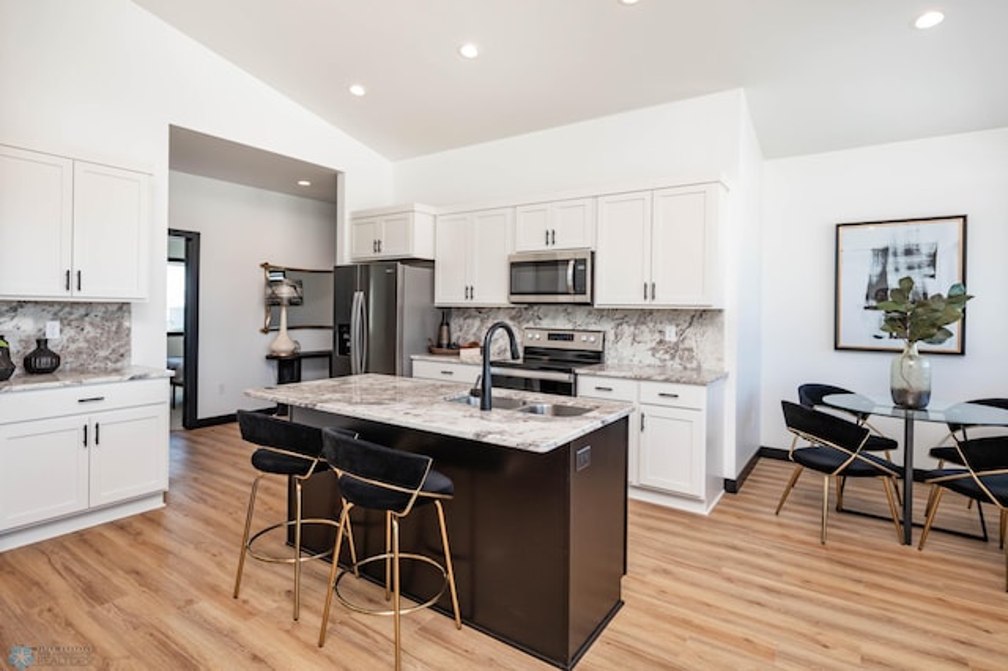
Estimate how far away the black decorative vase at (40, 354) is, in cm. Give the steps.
Endpoints: (23, 359), (61, 359)
Real size ≈ 23.4 cm
Size in the image = 61 - 23 = 38 px
Focal length ≈ 540 px
Depth = focal length · real size / size in the image = 540 · 23.4 / 38 = 332.5 cm
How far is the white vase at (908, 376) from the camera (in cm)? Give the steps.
Endpoints: (910, 342), (910, 409)
Real size ≈ 39.1 cm
Size in the image = 409 - 342 = 67 px
Depth = focal length · real size / size in the image = 540 · 39.1 / 67 = 315.1 cm
